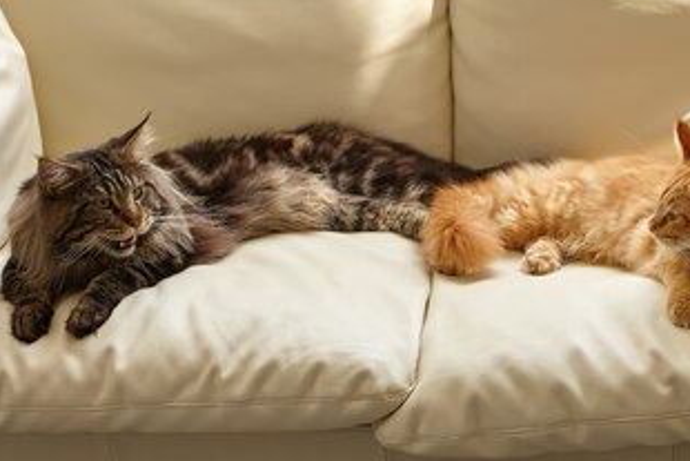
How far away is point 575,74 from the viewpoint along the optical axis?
7.84 feet

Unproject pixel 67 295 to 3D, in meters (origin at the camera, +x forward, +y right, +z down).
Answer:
(2.16, -0.42, 0.10)

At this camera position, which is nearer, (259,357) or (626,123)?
(259,357)

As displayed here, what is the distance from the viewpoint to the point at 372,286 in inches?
84.1

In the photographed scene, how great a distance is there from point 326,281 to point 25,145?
2.20 feet

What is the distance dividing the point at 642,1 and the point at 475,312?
0.67 m

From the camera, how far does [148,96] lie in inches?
101

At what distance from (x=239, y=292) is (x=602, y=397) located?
1.91ft

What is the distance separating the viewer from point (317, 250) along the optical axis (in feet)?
7.44

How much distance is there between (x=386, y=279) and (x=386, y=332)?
0.17m

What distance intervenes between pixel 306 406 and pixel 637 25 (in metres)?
0.91

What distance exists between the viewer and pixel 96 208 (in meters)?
2.16

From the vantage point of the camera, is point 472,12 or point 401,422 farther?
point 472,12

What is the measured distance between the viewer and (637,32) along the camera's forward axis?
2.35 m

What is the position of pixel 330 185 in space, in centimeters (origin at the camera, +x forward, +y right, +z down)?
(240, -2, -8)

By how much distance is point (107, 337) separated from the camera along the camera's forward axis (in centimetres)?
205

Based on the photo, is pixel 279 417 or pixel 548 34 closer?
pixel 279 417

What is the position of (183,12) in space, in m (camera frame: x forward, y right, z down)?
(2.51, -0.29, -0.39)

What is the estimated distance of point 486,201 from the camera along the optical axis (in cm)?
229

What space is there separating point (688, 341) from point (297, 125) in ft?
3.03

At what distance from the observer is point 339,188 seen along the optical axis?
2405 mm
